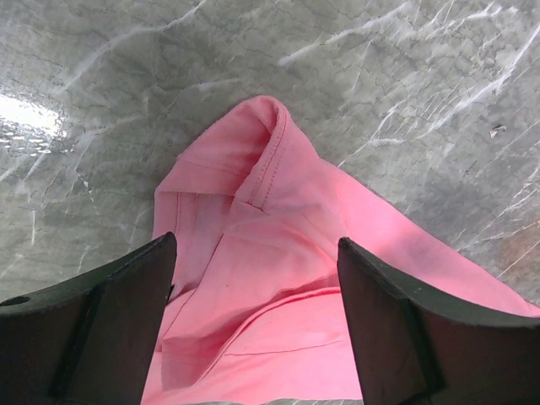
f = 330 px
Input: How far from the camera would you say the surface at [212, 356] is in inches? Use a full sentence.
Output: From the look of it, the surface at [212, 356] is 9.3 inches from the camera.
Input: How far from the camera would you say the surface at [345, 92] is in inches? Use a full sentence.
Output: From the look of it, the surface at [345, 92] is 7.6 inches from the camera.
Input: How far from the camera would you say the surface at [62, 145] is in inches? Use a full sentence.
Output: From the look of it, the surface at [62, 145] is 6.0 inches from the camera.
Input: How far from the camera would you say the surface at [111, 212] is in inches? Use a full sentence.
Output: From the look of it, the surface at [111, 212] is 6.9 inches from the camera.
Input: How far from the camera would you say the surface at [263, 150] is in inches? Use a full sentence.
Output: From the look of it, the surface at [263, 150] is 7.2 inches from the camera.
